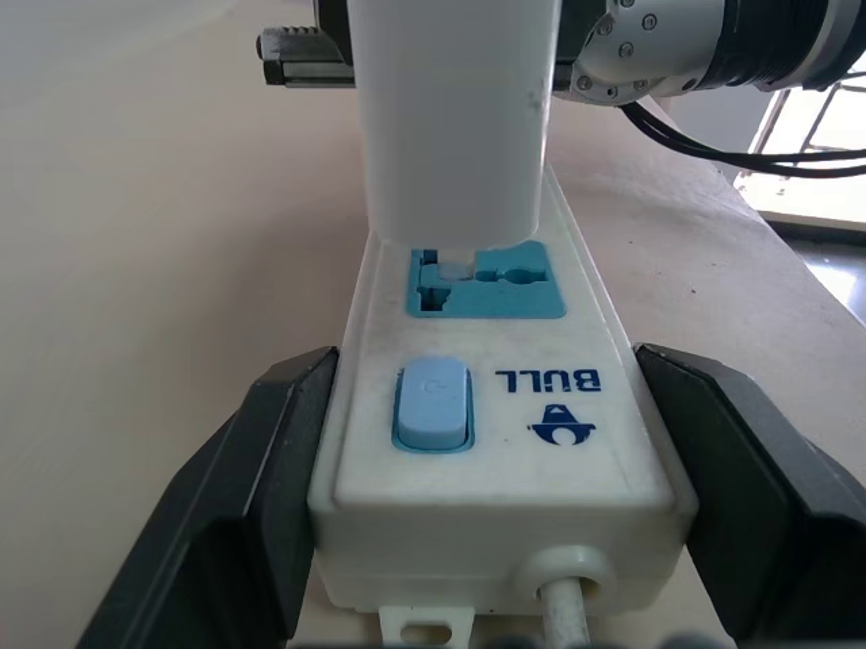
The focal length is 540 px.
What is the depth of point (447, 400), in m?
0.085
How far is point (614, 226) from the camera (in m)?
0.225
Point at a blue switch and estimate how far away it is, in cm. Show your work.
Location: (435, 392)
Edge pixels: (397, 404), (470, 404)
Apparent size = 470 − 397 = 73 px
Physical size ≈ 1.2 cm
Depth = focal length × physical size ÷ apparent size = 540 × 1.2 ÷ 73 = 8.9 cm
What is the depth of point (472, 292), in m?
0.119
